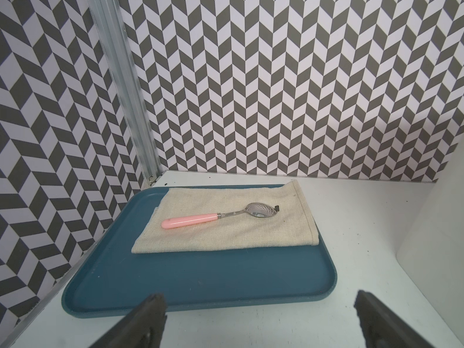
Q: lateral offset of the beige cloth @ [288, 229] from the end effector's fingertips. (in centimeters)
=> 5.7 right
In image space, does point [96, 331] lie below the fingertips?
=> yes
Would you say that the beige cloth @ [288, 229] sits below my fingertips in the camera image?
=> no
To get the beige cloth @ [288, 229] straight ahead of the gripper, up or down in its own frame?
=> down
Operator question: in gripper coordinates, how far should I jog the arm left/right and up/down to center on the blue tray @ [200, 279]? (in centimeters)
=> 6.2 left, then 12.2 down
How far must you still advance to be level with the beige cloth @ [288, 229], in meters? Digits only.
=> 0.172
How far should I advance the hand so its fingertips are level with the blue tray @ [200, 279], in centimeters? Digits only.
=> 10.6
